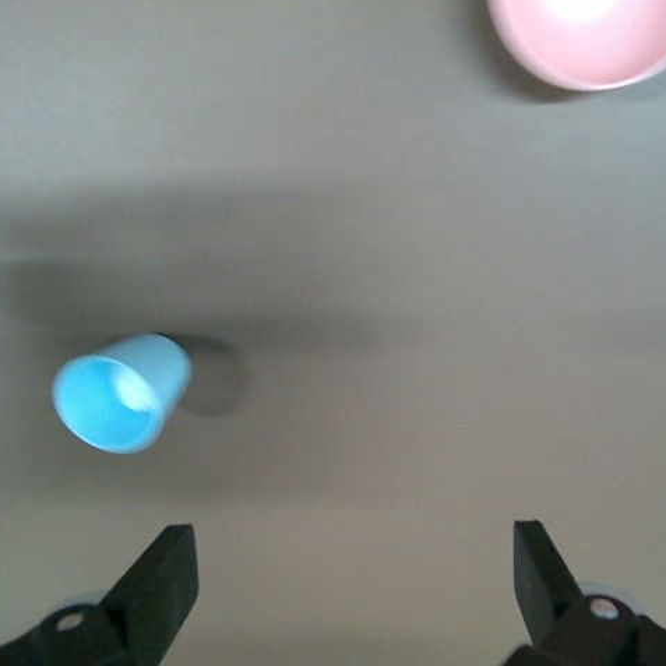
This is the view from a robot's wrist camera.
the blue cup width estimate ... 3.0 inches
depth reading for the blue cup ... 17.3 inches
